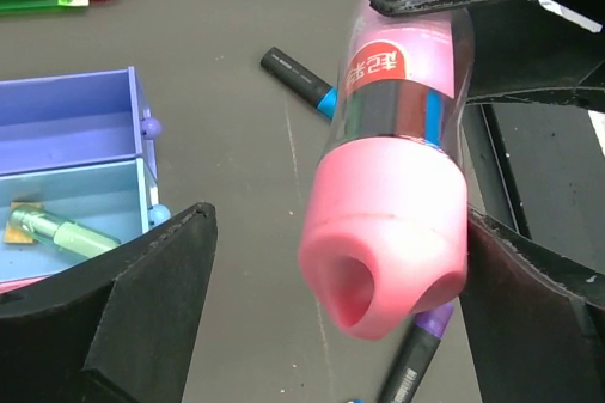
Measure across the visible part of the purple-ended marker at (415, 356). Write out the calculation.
True size: about 2.8 cm
Edge pixels: (399, 348), (429, 363)
Apparent size = sqrt((429 - 399)^2 + (363 - 348)^2) = 34 px
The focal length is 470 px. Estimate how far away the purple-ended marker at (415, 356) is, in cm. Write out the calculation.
Distance from the camera = focal length * true size / apparent size = 470 * 2.8 / 34 = 38.7 cm
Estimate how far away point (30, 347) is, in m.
0.060
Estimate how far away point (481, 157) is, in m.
0.493
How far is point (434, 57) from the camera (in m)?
0.143
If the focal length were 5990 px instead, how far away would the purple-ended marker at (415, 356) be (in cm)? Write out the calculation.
Distance from the camera = focal length * true size / apparent size = 5990 * 2.8 / 34 = 493.3 cm
